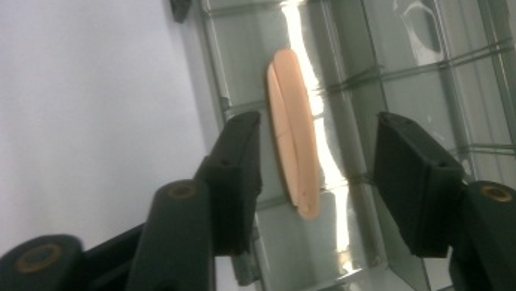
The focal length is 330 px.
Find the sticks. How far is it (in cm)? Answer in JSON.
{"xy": [294, 132], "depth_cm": 15.1}
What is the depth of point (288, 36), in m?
0.16
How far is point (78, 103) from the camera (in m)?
0.15
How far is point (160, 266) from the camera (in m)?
0.05
